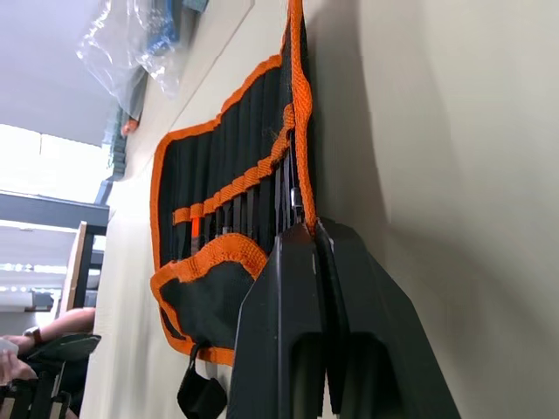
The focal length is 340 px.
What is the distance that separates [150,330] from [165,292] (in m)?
0.143

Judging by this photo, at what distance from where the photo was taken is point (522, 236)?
0.254ft

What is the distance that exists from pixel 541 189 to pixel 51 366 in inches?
14.05

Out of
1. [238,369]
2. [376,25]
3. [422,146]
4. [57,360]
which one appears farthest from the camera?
[57,360]

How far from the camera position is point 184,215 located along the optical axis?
0.232 metres

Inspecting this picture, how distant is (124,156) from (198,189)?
21.47 inches

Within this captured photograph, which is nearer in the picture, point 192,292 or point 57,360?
point 192,292

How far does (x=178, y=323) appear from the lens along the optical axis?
209mm

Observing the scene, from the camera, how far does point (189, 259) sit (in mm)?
189

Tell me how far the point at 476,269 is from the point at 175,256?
19.3 centimetres

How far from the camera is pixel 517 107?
0.084 metres

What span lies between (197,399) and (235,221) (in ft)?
0.294

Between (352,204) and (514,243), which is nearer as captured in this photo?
(514,243)

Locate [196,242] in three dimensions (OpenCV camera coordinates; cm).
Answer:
(-5.3, 2.2, 21.5)

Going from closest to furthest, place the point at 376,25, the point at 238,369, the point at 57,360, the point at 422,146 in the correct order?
the point at 238,369, the point at 422,146, the point at 376,25, the point at 57,360

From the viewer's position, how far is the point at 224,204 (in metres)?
0.191

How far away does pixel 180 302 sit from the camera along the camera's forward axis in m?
0.204

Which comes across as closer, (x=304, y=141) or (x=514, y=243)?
(x=514, y=243)

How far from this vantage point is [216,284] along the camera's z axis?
166 mm

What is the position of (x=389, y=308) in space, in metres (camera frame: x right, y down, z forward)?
(0.020, 0.019, 0.063)

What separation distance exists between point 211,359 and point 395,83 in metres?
0.152

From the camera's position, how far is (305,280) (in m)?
0.066

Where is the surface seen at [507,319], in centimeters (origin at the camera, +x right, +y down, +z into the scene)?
(5.1, 2.5, 7.6)
